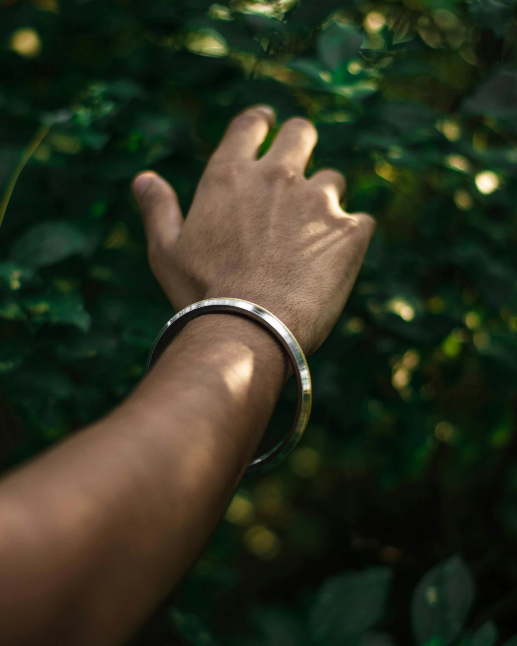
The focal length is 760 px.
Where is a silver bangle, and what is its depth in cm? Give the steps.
Pixel: (284, 341)
Edge pixels: (200, 301), (304, 429)
Apparent size = sqrt((304 - 200)**2 + (429 - 301)**2) = 165 px
True size ~ 6.5 cm
Distance = focal length * true size / apparent size = 760 * 6.5 / 165 = 29.9 cm
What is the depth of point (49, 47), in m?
0.39
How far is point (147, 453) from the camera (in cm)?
23.8
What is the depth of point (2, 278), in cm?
32.0
